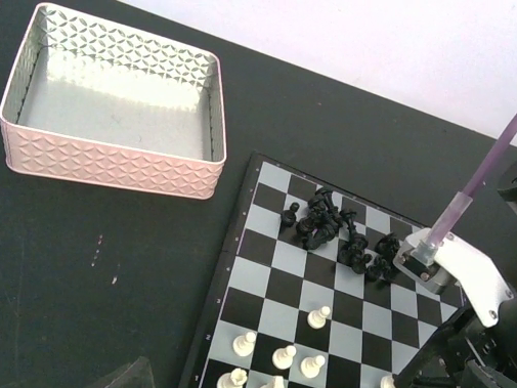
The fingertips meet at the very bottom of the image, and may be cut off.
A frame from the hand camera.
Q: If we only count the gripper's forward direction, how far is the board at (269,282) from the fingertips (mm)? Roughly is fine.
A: 230 mm.
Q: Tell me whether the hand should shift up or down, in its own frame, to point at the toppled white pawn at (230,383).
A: Down.
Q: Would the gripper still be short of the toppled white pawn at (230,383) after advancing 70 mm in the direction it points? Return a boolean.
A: True
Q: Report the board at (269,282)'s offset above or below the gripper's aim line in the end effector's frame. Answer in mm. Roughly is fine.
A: 106 mm down.
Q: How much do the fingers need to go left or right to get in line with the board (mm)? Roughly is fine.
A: 36 mm left.
